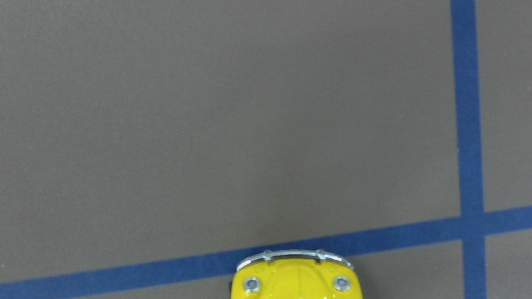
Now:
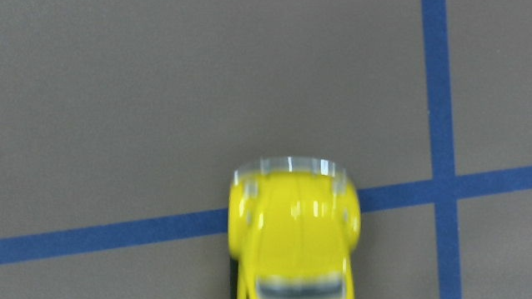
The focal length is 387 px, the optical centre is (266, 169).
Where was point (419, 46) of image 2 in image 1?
[449, 84]
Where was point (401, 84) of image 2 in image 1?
[430, 122]
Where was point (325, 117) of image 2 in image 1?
[354, 156]
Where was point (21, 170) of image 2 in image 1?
[53, 212]
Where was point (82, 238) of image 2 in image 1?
[114, 278]
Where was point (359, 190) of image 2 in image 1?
[387, 227]
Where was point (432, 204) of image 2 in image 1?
[459, 240]
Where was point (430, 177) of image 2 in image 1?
[458, 214]
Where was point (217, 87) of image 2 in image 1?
[246, 129]
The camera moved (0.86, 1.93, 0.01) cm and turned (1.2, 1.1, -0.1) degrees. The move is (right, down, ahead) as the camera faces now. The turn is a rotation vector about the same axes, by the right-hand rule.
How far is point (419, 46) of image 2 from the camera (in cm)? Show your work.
In image 1: (449, 84)
Lens distortion: small
With the camera's turn undone = (449, 84) rotated by (-1.2, -1.1, 0.1) degrees = (439, 93)
Shift in y = 93 - 46 = 47 px
Pixels from centre = 93 - 169 = -76 px
Depth = (focal length * move down - pixels from centre * move ahead) / shift = (387 * 1.93 - (-76) * 0.01) / 47 = (746.91 - (-0.76)) / 47 = 747.67 / 47 = 15.9 cm
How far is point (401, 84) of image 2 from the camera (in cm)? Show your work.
In image 1: (430, 122)
Lens distortion: small
With the camera's turn undone = (430, 122) rotated by (-1.2, -1.1, 0.1) degrees = (421, 131)
Shift in y = 131 - 84 = 47 px
Pixels from centre = 131 - 169 = -38 px
Depth = (focal length * move down - pixels from centre * move ahead) / shift = (387 * 1.93 - (-38) * 0.01) / 47 = (746.91 - (-0.38)) / 47 = 747.29 / 47 = 15.9 cm
